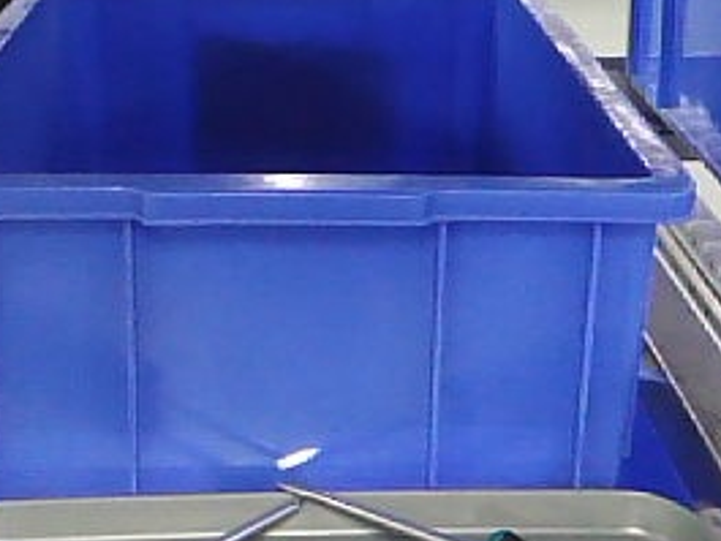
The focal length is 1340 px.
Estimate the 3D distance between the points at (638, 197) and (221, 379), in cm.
20.1
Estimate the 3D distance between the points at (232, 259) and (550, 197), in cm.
14.1
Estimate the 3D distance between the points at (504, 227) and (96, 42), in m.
0.516
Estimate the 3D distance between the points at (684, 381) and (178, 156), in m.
0.465
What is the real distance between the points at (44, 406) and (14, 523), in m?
0.054
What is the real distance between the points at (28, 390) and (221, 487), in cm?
9.9
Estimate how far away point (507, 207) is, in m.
0.562
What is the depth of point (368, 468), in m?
0.618
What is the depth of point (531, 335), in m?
0.599
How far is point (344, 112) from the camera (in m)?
1.033
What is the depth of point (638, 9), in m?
1.235
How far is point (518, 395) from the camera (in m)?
0.609
